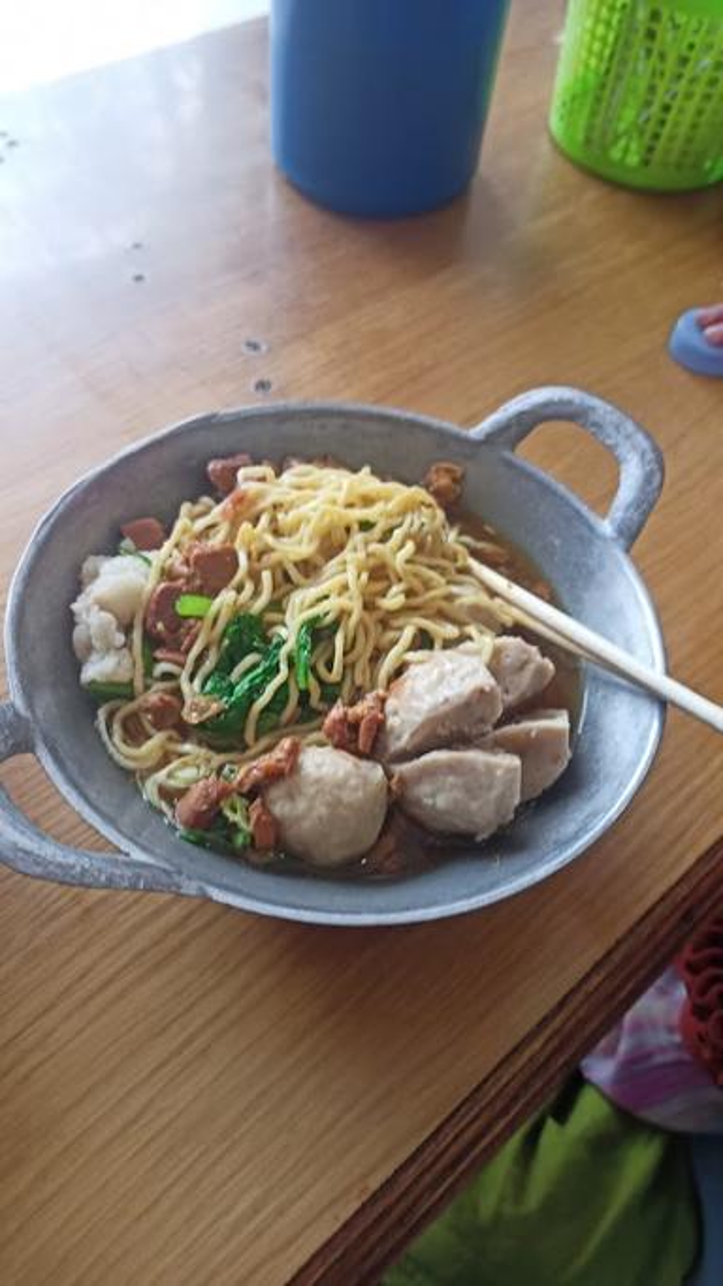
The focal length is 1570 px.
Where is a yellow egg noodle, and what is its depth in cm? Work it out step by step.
Location: (294, 584)
Endpoints: (106, 742), (445, 516)
Size in the image = √((445 − 106)² + (742 − 516)²) = 407 px
True size ≈ 13.0 cm
Distance = focal length × true size / size in the image = 1570 × 13.0 / 407 = 50.1 cm
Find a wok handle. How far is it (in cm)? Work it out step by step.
Location: (599, 428)
Endpoints: (513, 398), (659, 492)
Size in the image = √((659 − 513)² + (492 − 398)²) = 174 px
True size ≈ 5.5 cm
Distance = focal length × true size / size in the image = 1570 × 5.5 / 174 = 49.6 cm
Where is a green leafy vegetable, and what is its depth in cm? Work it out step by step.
Location: (241, 691)
Endpoints: (208, 731), (283, 639)
Size in the image = √((283 − 208)² + (731 − 639)²) = 119 px
True size ≈ 3.6 cm
Distance = focal length × true size / size in the image = 1570 × 3.6 / 119 = 47.5 cm
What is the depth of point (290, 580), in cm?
50.4
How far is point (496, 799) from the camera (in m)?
0.443
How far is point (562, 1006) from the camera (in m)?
0.448
